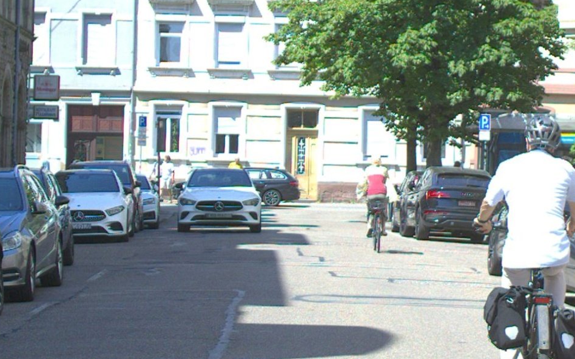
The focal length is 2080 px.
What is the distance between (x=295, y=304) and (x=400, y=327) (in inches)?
123

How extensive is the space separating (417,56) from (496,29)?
2.48 meters

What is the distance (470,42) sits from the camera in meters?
54.9

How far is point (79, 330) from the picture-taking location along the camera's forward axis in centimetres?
1889

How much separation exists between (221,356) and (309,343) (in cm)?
141

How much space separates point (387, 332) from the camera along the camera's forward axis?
18814 mm

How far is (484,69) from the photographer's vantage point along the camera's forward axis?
54.2 m

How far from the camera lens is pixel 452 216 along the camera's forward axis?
44393 millimetres

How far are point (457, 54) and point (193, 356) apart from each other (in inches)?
1541

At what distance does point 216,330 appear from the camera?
18936 millimetres

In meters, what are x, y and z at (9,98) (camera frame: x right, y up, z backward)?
(-7.47, 2.16, -56.02)

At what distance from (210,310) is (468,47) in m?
34.2

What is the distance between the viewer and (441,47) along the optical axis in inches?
2109

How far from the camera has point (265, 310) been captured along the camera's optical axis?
21383 mm

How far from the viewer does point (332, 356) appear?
16570 mm

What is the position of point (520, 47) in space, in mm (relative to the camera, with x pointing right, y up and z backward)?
(6104, 3424, -54256)

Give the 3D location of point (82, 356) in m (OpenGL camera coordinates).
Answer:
(-1.62, -1.38, -16.40)

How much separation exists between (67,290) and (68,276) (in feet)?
1.99
